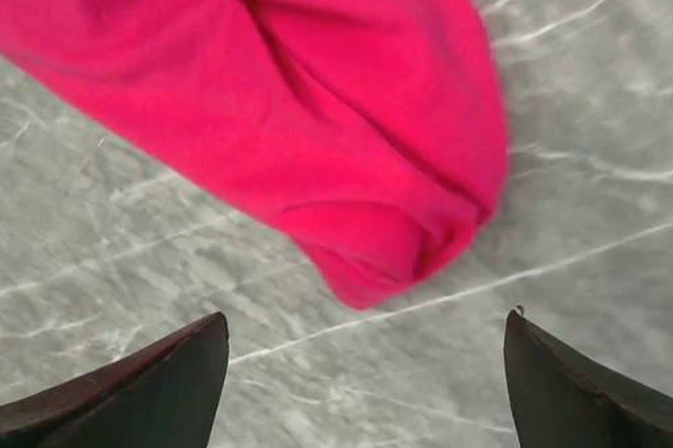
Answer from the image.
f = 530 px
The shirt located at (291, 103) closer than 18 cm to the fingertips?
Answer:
Yes.
